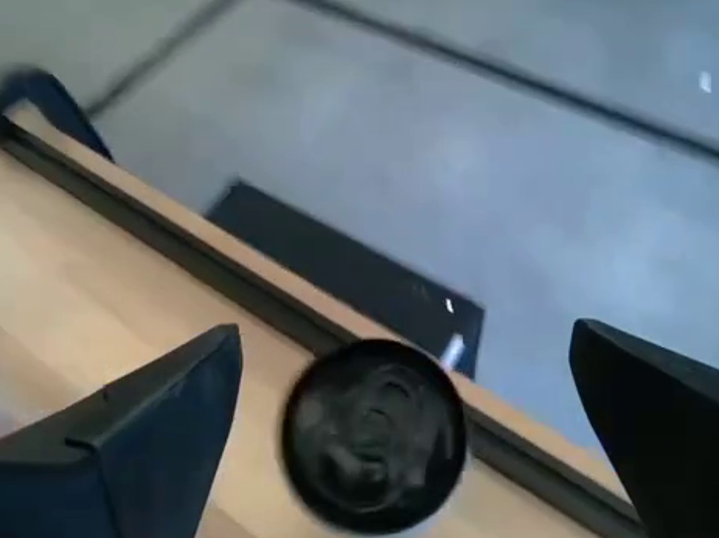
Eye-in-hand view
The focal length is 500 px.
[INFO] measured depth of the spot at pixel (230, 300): 337 mm
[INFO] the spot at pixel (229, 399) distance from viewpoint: 97 mm
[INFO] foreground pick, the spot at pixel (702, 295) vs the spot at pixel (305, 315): the spot at pixel (305, 315)
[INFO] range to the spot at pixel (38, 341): 333 mm
